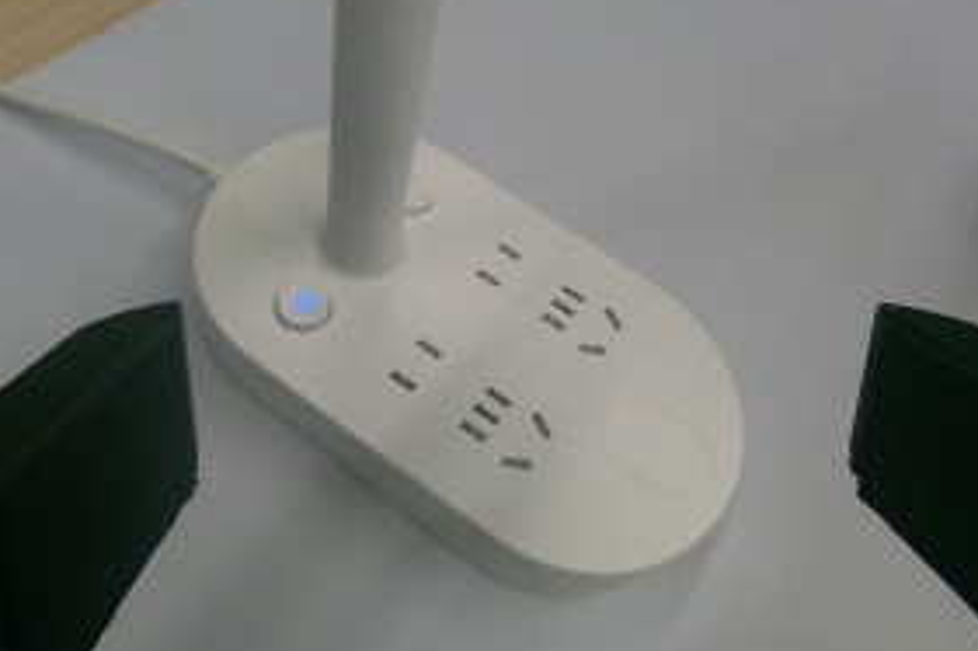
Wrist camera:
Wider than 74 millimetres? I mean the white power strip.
yep
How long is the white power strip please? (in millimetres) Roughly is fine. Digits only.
173
